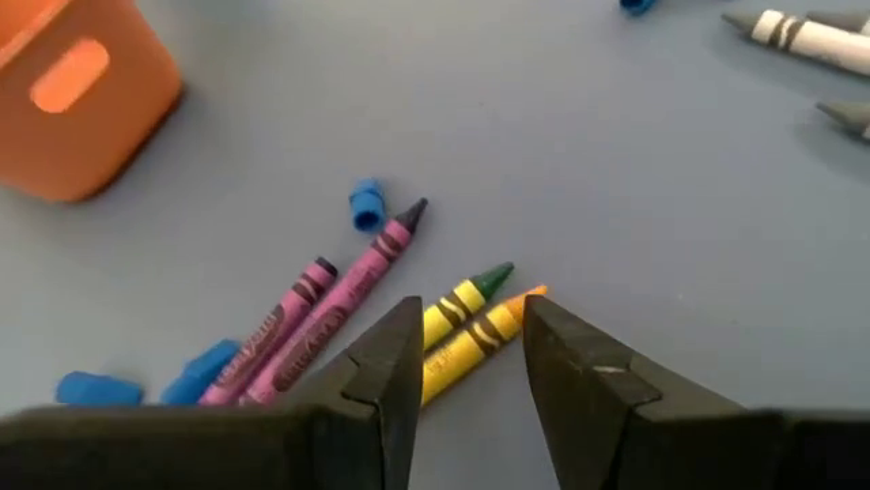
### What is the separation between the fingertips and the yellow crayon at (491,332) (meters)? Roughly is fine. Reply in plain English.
The yellow crayon at (491,332) sits 0.01 m from the gripper's fingertips.

